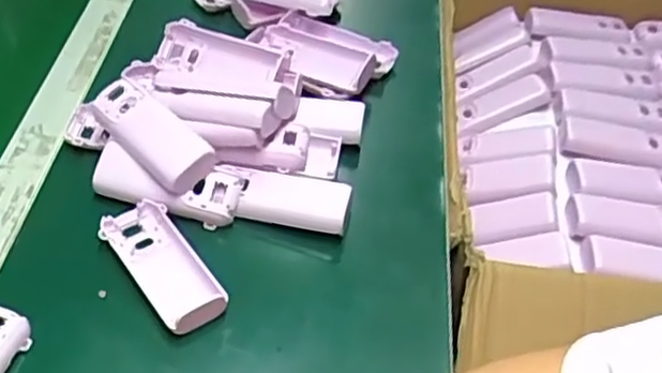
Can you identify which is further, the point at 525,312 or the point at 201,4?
the point at 201,4

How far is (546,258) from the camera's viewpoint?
62.5cm

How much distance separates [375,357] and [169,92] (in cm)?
24.1

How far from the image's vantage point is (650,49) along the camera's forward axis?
31.88 inches

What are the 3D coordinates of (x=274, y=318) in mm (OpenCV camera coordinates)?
(-36, 85, 473)

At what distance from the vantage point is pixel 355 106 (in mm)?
606

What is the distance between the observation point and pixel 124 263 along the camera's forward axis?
19.08 inches

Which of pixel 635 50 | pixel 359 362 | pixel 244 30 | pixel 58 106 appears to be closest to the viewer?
pixel 359 362

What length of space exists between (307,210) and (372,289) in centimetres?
7.0

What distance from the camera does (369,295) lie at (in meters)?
0.495

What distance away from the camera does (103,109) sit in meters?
0.528

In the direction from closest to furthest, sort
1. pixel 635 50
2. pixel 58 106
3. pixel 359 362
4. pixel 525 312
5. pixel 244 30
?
pixel 359 362
pixel 525 312
pixel 58 106
pixel 244 30
pixel 635 50

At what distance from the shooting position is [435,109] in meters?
0.636

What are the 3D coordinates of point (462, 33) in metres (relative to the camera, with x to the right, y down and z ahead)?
(0.140, -0.166, 0.834)

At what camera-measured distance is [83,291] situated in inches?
18.71

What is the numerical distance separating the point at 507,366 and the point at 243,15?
0.422 meters

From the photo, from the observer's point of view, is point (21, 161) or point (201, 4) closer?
point (21, 161)

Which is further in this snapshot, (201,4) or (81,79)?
(201,4)

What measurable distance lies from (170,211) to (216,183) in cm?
3.8

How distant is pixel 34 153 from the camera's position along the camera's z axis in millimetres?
550

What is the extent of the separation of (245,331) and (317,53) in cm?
27.4

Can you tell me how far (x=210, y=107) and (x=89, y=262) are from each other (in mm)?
139

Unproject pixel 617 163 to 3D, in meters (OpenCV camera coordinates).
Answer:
(0.244, -0.020, 0.679)
